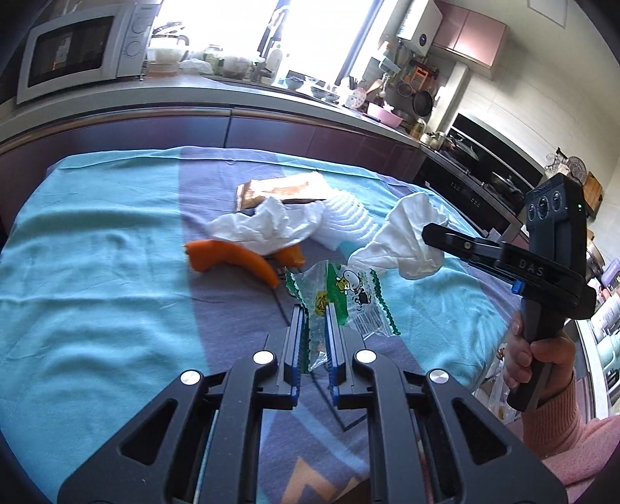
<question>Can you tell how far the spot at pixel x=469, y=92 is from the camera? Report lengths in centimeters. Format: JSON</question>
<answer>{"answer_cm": 136.2}</answer>
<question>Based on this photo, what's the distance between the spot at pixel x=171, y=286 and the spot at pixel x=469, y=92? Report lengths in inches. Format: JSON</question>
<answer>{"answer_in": 91.8}</answer>
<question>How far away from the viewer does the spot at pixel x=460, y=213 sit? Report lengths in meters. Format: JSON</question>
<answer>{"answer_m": 1.352}</answer>
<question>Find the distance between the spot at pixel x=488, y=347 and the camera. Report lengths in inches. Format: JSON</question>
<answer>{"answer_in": 9.3}</answer>
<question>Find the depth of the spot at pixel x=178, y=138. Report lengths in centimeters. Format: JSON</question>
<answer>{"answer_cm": 48.0}</answer>
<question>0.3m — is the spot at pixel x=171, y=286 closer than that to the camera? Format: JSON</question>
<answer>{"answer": true}</answer>
